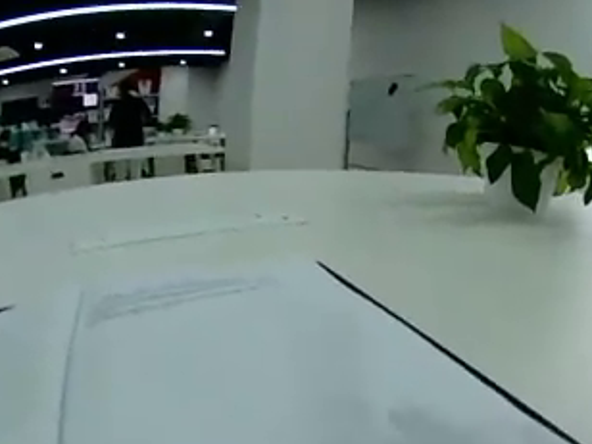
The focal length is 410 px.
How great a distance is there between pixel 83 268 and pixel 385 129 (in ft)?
10.738

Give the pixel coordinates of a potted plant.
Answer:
[531, 123]

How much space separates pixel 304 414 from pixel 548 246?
1.527 feet

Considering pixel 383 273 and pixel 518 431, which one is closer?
pixel 518 431

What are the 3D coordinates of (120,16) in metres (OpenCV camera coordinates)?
(-2.733, -3.221, 5.171)

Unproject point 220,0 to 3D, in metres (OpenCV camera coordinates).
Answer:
(-1.085, -2.944, 4.713)

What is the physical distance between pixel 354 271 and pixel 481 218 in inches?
14.65

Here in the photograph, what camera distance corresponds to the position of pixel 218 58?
6874 millimetres

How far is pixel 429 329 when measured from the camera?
236mm

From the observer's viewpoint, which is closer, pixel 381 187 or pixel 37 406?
pixel 37 406

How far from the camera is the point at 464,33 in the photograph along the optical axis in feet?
9.014

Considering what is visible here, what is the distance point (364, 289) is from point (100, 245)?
29.6cm

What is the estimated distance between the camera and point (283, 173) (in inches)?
41.77

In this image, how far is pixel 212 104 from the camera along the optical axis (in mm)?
7283

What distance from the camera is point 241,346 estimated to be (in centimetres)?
19.2

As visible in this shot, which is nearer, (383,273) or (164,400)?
(164,400)

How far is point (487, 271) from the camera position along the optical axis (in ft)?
1.144

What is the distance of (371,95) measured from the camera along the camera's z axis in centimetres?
348.0
